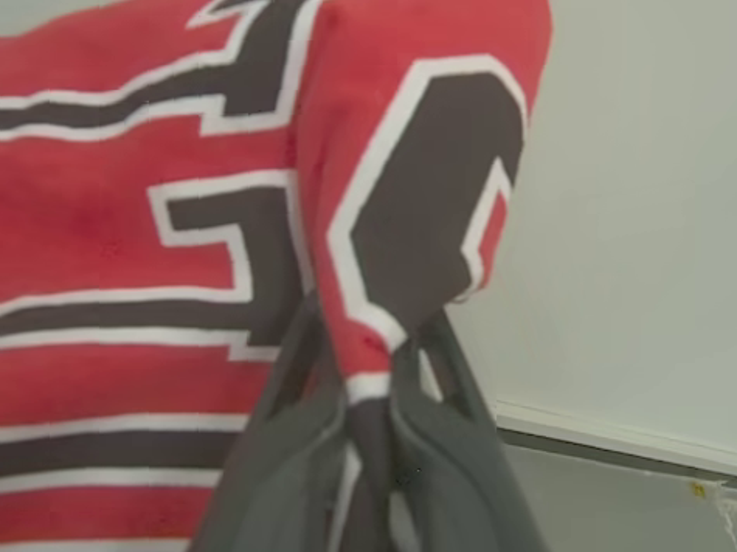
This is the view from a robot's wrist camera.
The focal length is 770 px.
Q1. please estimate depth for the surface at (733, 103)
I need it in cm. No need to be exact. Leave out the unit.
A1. 39

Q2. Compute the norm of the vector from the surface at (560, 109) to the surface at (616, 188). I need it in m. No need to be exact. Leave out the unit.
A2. 0.06

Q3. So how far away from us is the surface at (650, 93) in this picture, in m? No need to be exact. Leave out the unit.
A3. 0.39

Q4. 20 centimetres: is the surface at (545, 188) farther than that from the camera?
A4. Yep

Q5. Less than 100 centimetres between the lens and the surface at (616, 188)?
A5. Yep

